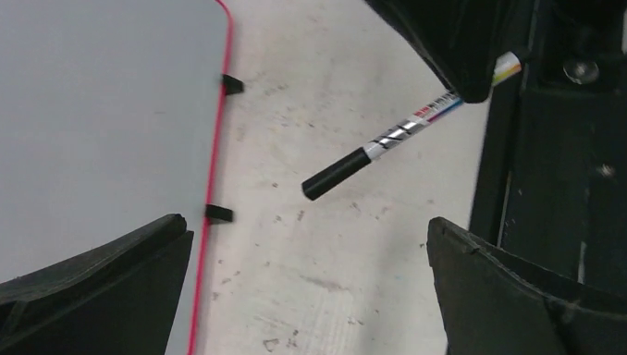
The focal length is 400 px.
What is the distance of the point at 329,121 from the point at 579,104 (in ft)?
0.81

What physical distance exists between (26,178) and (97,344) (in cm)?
24.6

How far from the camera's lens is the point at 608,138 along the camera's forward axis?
0.36 m

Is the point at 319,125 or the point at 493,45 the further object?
the point at 319,125

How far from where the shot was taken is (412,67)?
1.441ft

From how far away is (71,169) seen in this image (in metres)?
0.31

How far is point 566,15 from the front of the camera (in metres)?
0.40

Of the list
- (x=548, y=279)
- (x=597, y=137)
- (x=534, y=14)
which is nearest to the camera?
(x=548, y=279)

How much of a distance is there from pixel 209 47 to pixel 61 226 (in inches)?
10.16

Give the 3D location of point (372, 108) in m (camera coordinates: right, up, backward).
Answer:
(0.063, 0.074, -0.431)

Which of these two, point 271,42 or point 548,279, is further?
point 271,42

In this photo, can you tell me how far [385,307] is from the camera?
0.35m

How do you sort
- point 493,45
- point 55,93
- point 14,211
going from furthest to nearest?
point 55,93 → point 14,211 → point 493,45

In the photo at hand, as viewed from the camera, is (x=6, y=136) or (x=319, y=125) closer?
(x=6, y=136)

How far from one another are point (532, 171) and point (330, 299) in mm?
221

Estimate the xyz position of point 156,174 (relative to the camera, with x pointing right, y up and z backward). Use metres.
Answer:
(-0.143, 0.003, -0.368)

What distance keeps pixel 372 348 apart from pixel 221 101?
303 millimetres

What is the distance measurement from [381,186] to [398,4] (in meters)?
0.24

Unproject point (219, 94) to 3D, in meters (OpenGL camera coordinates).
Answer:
(-0.106, 0.094, -0.456)

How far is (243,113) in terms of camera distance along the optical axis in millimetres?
467

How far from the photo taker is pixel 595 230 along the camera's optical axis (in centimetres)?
33.4

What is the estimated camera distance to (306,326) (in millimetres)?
357

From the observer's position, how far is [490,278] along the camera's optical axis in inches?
3.58
